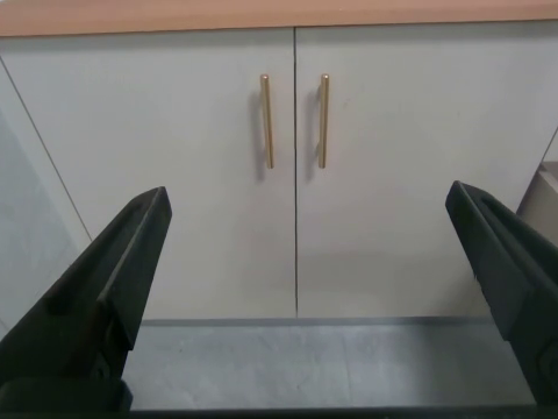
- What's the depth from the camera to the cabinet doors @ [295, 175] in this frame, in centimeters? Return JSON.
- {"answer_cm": 62.8}
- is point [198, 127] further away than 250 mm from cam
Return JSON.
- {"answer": true}
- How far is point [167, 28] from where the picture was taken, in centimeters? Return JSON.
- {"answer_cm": 46.3}
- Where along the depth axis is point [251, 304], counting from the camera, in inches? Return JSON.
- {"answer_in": 34.2}
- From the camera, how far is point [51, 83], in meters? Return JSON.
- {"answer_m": 0.517}
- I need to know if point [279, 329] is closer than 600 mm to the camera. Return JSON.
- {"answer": false}
